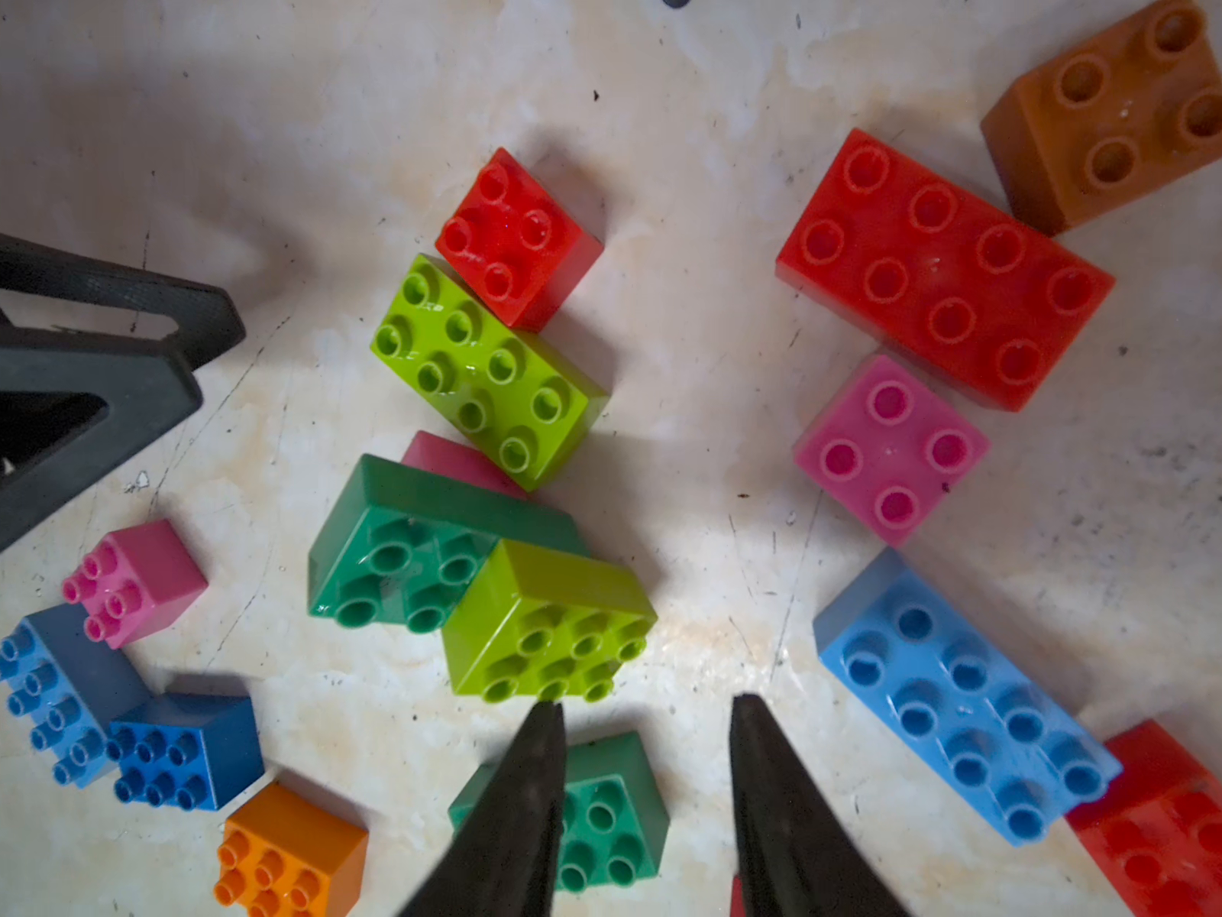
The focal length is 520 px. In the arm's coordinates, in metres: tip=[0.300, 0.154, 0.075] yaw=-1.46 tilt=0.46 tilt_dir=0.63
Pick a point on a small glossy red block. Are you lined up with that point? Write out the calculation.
Small glossy red block: pixel (954, 281)
Going straight down, the gripper lands at: (694, 613)
Offset right in the picture ~ 0.061 m
Offset up in the picture ~ 0.085 m
Picture right, in the arm's axes = (cos(yaw), sin(yaw)) = (cos(-1.46), sin(-1.46)) = (0.111, -0.994)
Picture up, in the arm's axes = (-sin(yaw), cos(yaw)) = (0.994, 0.111)
Move = offset right * picture right + offset up * picture up = 0.061 * (0.111, -0.994) + 0.085 * (0.994, 0.111) = (0.091, -0.051) m
Target = tip + move = (0.300, 0.154) + (0.091, -0.051) = (0.391, 0.103) m
Distance to move = sqrt(0.091**2 + (-0.051)**2) = 0.104 m
Lined up (within 0.02 m)? 0.104 >= 0.02, so no
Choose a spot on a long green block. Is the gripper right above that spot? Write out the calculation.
Long green block: pixel (415, 526)
Going straight down, the gripper lands at: (694, 613)
Offset right in the picture ~ -0.059 m
Offset up in the picture ~ 0.032 m
Picture right, in the arm's axes = (cos(yaw), sin(yaw)) = (cos(-1.46), sin(-1.46)) = (0.111, -0.994)
Picture up, in the arm's axes = (-sin(yaw), cos(yaw)) = (0.994, 0.111)
Move = offset right * picture right + offset up * picture up = -0.059 * (0.111, -0.994) + 0.032 * (0.994, 0.111) = (0.025, 0.062) m
Target = tip + move = (0.300, 0.154) + (0.025, 0.062) = (0.325, 0.216) m
Distance to move = sqrt(0.025**2 + 0.062**2) = 0.067 m
Lined up (within 0.02 m)? 0.067 >= 0.02, so no
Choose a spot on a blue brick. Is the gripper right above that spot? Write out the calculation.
Blue brick: pixel (954, 698)
Going straight down, the gripper lands at: (694, 613)
Offset right in the picture ~ 0.067 m
Offset up in the picture ~ -0.007 m
Picture right, in the arm's axes = (cos(yaw), sin(yaw)) = (cos(-1.46), sin(-1.46)) = (0.111, -0.994)
Picture up, in the arm's axes = (-sin(yaw), cos(yaw)) = (0.994, 0.111)
Move = offset right * picture right + offset up * picture up = 0.067 * (0.111, -0.994) + (-0.007) * (0.994, 0.111) = (0.000, -0.067) m
Target = tip + move = (0.300, 0.154) + (0.000, -0.067) = (0.300, 0.087) m
Distance to move = sqrt(0.000**2 + (-0.067)**2) = 0.067 m
Lined up (within 0.02 m)? 0.067 >= 0.02, so no
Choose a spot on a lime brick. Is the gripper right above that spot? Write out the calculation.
Lime brick: pixel (496, 380)
Going straight down, the gripper lands at: (694, 613)
Offset right in the picture ~ -0.051 m
Offset up in the picture ~ 0.065 m
Picture right, in the arm's axes = (cos(yaw), sin(yaw)) = (cos(-1.46), sin(-1.46)) = (0.111, -0.994)
Picture up, in the arm's axes = (-sin(yaw), cos(yaw)) = (0.994, 0.111)
Move = offset right * picture right + offset up * picture up = -0.051 * (0.111, -0.994) + 0.065 * (0.994, 0.111) = (0.059, 0.058) m
Target = tip + move = (0.300, 0.154) + (0.059, 0.058) = (0.359, 0.212) m
Distance to move = sqrt(0.059**2 + 0.058**2) = 0.083 m
Lined up (within 0.02 m)? 0.083 >= 0.02, so no
